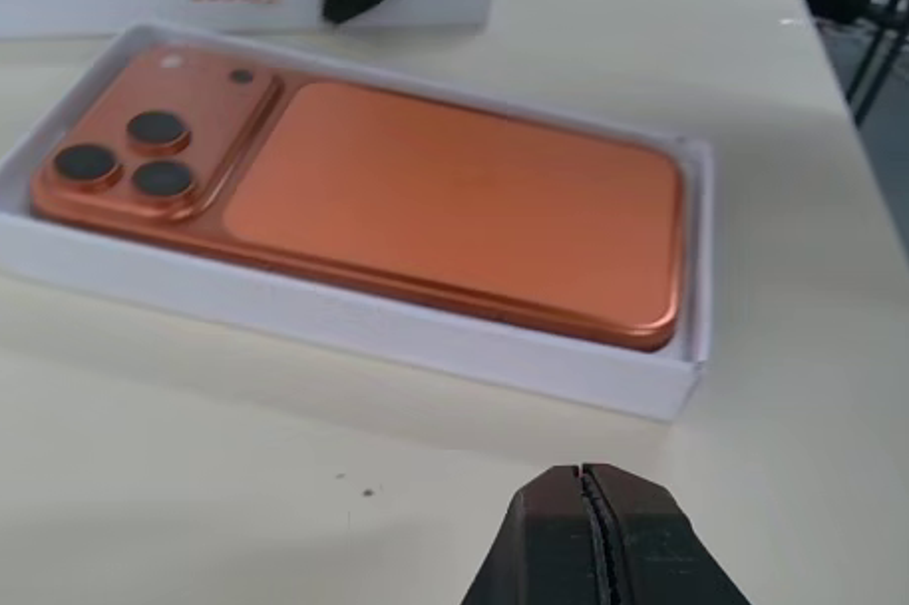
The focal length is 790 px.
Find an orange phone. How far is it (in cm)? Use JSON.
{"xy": [221, 158], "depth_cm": 18.8}
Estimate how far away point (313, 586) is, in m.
0.15
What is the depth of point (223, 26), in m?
0.25
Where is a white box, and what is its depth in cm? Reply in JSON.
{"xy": [641, 383], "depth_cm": 17.9}
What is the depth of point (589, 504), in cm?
8.1
